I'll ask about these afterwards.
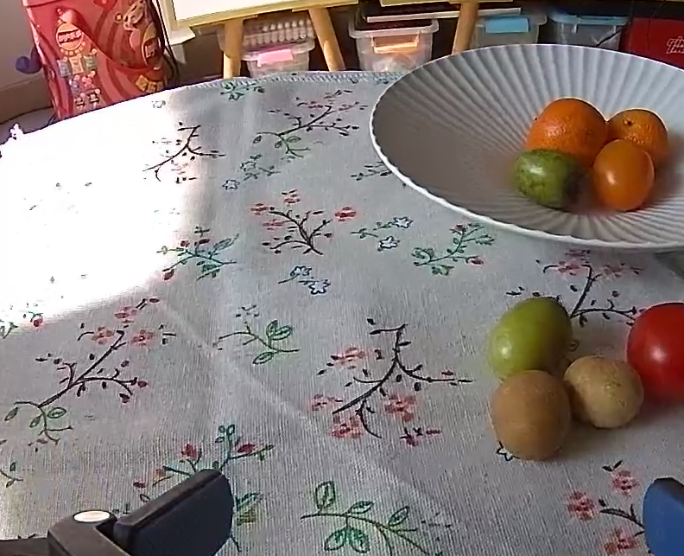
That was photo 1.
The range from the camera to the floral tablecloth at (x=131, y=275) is 29.3 centimetres.
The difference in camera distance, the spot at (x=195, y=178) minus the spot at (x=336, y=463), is 15.7 centimetres.
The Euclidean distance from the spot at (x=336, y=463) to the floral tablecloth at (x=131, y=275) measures 14.7 centimetres.
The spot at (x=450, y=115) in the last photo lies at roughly 33.3 centimetres from the camera.
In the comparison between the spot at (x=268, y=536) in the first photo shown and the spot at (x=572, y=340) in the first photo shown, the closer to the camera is the spot at (x=268, y=536) in the first photo shown.
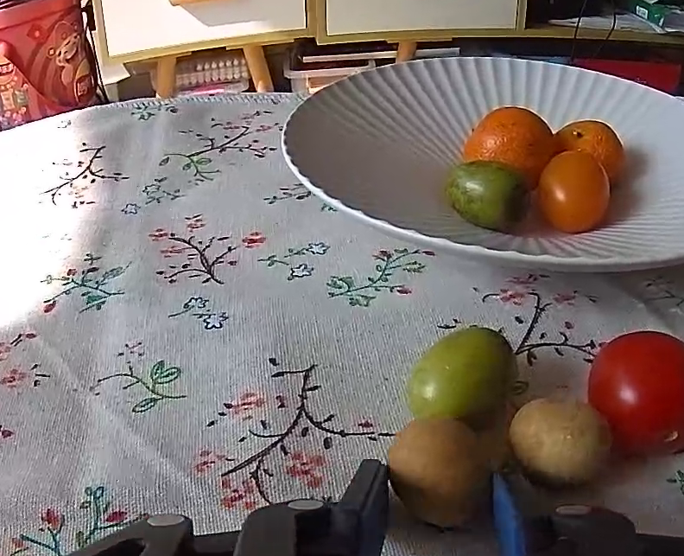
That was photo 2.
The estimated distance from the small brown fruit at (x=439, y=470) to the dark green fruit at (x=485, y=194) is 12.9 centimetres.
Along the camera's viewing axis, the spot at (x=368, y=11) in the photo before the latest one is 118.5 centimetres out.
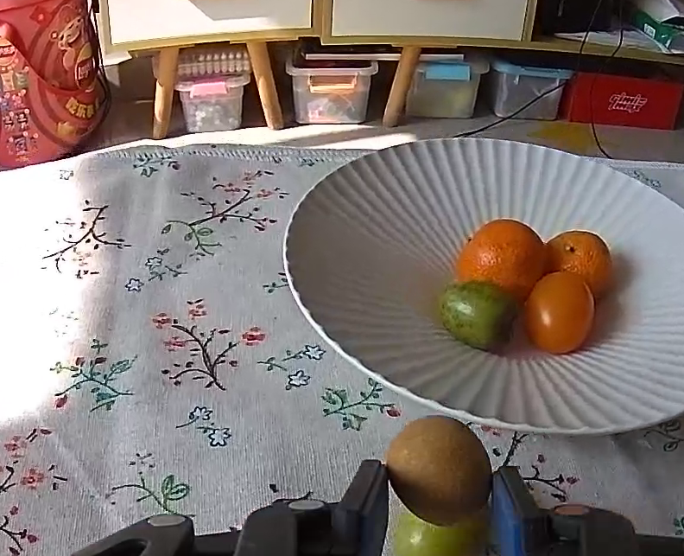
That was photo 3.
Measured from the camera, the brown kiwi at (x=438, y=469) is 14.1 centimetres away.
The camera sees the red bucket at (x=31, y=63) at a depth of 102.6 centimetres.
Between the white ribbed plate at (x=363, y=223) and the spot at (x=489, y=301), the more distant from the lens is the white ribbed plate at (x=363, y=223).
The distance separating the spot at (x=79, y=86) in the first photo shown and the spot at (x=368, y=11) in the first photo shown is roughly 57.6 centimetres.
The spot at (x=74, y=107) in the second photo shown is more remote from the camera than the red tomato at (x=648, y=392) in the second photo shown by 97.9 centimetres.
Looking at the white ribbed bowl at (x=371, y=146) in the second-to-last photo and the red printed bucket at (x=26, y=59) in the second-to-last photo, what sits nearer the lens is the white ribbed bowl.
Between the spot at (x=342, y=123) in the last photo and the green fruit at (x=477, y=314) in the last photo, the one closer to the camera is the green fruit at (x=477, y=314) in the last photo.
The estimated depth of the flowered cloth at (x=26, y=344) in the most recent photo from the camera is 27.4 centimetres.
